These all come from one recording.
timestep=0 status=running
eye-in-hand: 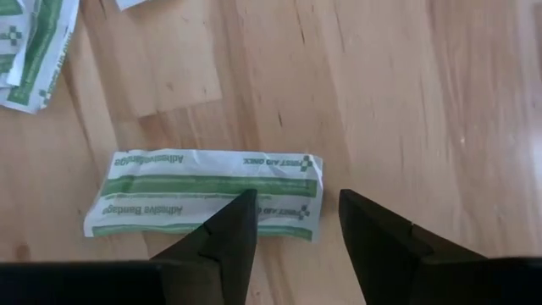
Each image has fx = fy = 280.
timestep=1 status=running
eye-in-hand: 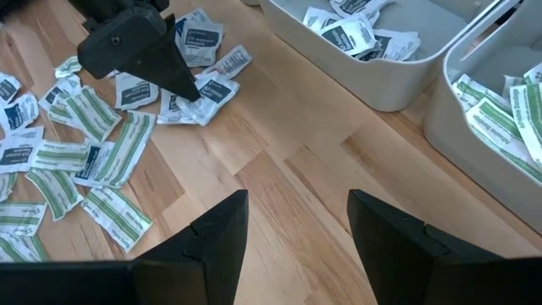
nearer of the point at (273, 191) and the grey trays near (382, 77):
grey trays near (382, 77)
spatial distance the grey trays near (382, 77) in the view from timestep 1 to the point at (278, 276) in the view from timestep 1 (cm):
16.9
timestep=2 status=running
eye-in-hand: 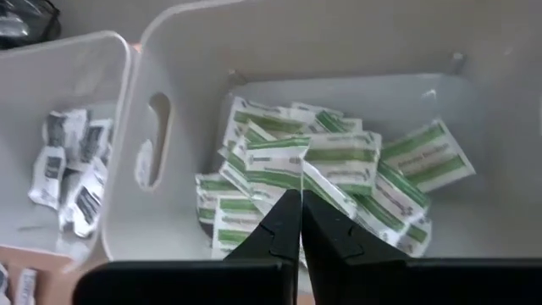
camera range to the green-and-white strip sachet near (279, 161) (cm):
16.0
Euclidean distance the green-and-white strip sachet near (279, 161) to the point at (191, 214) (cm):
7.5
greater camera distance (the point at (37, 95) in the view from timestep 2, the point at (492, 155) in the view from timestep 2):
point at (37, 95) in the view from timestep 2
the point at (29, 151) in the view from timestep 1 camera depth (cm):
31.4
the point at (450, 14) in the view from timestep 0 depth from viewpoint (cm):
10.9
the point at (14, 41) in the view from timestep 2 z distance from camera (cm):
147.4
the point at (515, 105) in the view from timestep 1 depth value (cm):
18.6
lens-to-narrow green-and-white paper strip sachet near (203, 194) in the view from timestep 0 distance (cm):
10.6
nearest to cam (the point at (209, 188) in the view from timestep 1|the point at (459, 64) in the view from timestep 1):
point at (459, 64) in the view from timestep 1
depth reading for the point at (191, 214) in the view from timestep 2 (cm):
18.6
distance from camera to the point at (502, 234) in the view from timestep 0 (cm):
11.8
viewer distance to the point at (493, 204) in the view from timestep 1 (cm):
20.1
